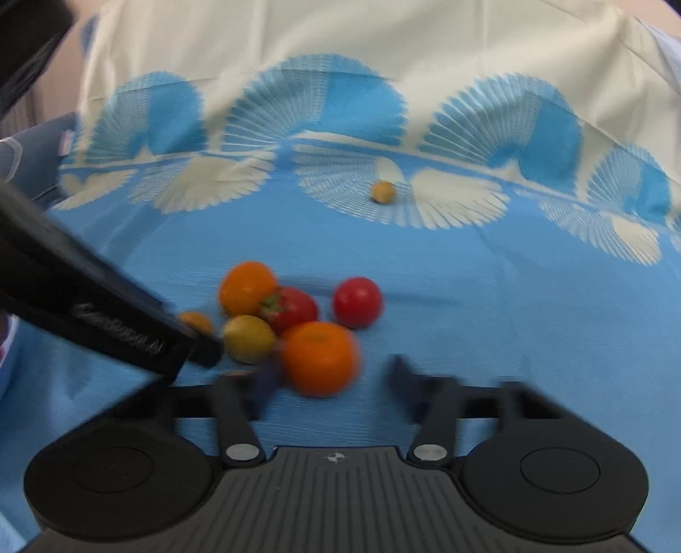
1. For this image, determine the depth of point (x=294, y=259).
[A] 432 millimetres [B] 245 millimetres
[B]
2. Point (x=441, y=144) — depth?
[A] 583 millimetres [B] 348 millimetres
[B]
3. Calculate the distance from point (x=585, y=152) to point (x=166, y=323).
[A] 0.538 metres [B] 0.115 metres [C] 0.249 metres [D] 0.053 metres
[A]
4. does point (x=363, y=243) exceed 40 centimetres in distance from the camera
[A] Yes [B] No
[B]
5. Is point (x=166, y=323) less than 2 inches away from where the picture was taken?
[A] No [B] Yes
[A]
